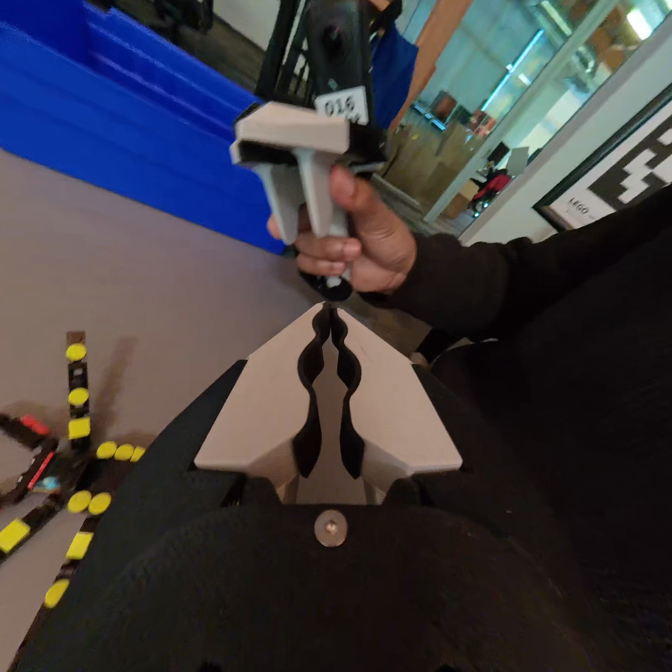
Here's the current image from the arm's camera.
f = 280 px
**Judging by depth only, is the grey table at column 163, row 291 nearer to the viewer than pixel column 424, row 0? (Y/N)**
Y

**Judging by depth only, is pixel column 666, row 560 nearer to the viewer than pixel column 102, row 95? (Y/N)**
Y

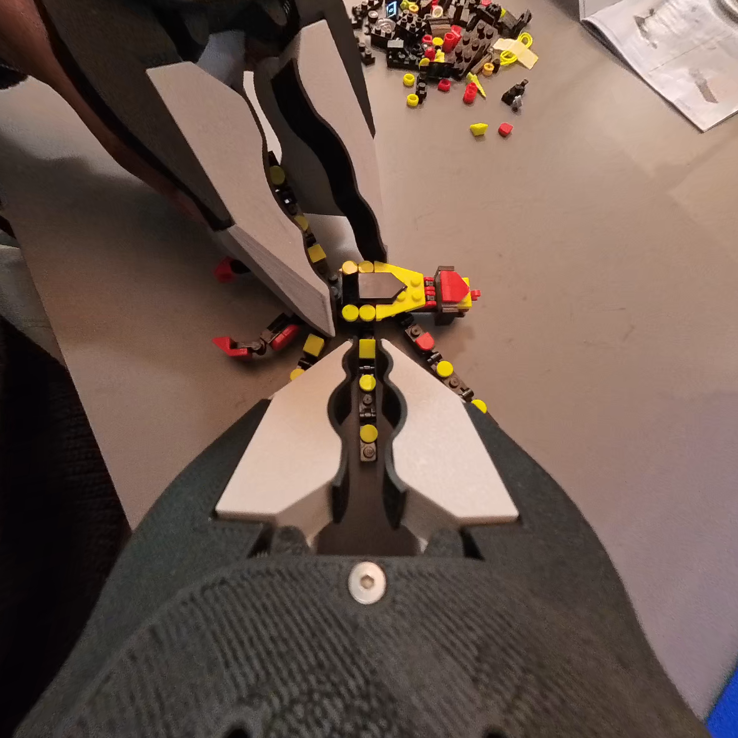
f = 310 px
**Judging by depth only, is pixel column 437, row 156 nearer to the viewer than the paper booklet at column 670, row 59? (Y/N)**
Y

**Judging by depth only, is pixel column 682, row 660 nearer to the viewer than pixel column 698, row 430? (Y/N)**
Y

